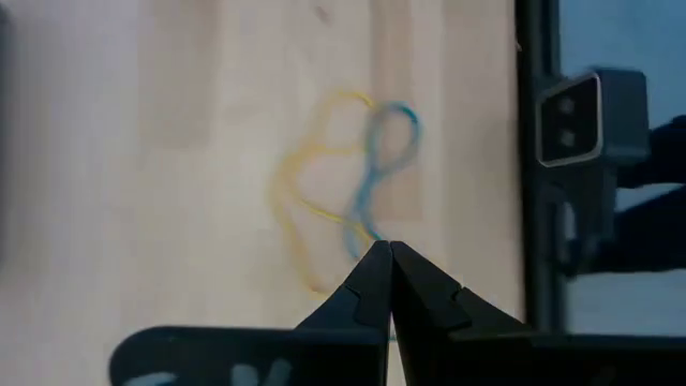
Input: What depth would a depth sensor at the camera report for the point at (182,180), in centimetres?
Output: 20.4 cm
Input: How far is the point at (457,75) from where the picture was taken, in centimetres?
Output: 21.9 cm
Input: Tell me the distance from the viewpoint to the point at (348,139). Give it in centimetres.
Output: 21.1 cm
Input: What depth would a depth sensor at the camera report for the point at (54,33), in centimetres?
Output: 20.7 cm
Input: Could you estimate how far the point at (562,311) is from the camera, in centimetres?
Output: 20.6 cm
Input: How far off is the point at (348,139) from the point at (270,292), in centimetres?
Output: 10.1 cm
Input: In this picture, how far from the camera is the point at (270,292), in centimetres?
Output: 20.1 cm
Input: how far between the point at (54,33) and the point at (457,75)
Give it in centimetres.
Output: 24.7 cm
